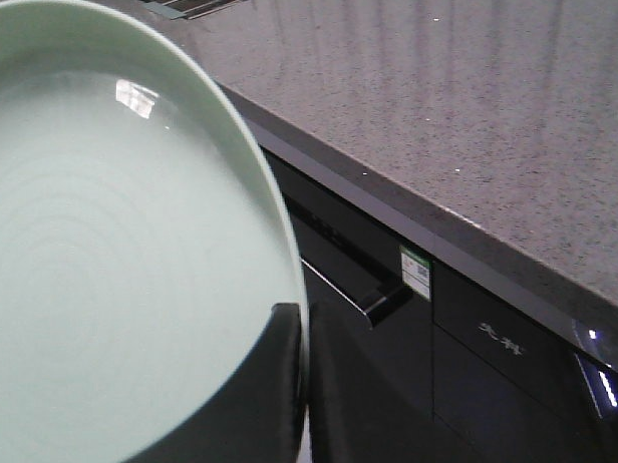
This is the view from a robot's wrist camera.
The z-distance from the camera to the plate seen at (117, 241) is 16.1 centimetres.
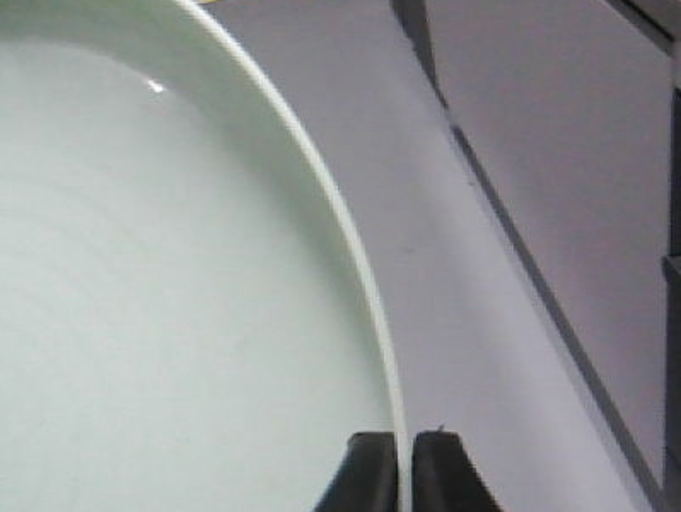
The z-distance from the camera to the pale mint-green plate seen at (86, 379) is 16.1 centimetres.
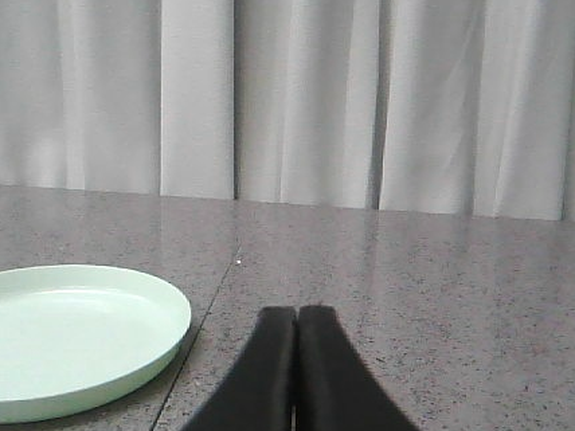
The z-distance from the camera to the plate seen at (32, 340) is 44.0 centimetres.
